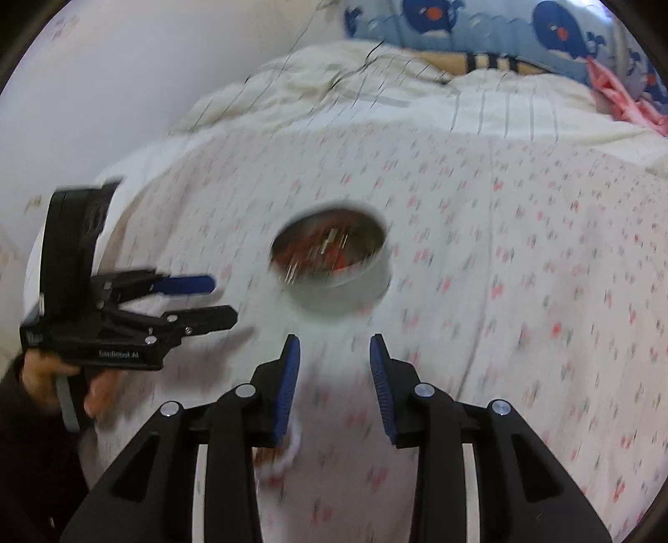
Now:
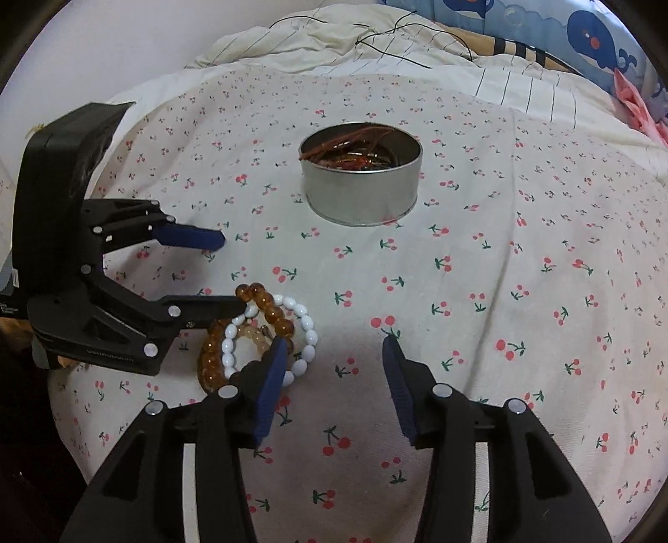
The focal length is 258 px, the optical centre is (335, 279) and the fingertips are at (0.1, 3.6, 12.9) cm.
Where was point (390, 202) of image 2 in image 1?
[363, 295]
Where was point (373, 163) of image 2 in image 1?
[344, 248]
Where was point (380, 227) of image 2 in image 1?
[353, 322]
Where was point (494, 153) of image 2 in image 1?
[470, 205]
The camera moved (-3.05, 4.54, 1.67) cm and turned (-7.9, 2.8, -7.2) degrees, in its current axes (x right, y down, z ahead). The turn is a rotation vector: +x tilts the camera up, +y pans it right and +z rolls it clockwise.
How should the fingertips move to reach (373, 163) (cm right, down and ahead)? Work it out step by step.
In image 1: (344, 248)
Lens distortion: too large to triangulate
Depth: about 20.4 cm
Right of the camera: about 3.3 cm
Down from the camera: about -10.0 cm
Offset = (right, down, depth) - fingertips = (3.3, -10.0, 20.4) - (0.1, 3.6, 12.9) = (3.2, -13.6, 7.5) cm
Would closing now pinch that exact spot? no
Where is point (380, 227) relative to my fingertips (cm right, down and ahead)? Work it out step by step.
In image 1: (353, 322)
Lens distortion: small
Without the rotation = (353, 322) rotated by (7.9, -2.8, 7.2) degrees = (337, 287)
Parallax in y = 287 - 227 = 60 px
Pixels from centre = 287 - 279 = 8 px
Depth = (focal length * move down - pixels from centre * move ahead) / parallax = (258 * 4.54 - 8 * 1.67) / 60 = (1171.32 - 13.36) / 60 = 1157.96 / 60 = 19.3 cm
Right of the camera: about 3.5 cm
Down from the camera: about -4.0 cm
Offset = (right, down, depth) - fingertips = (3.5, -4.0, 19.3) - (0.1, 3.6, 12.9) = (3.4, -7.6, 6.4) cm
Would closing now pinch that exact spot? no
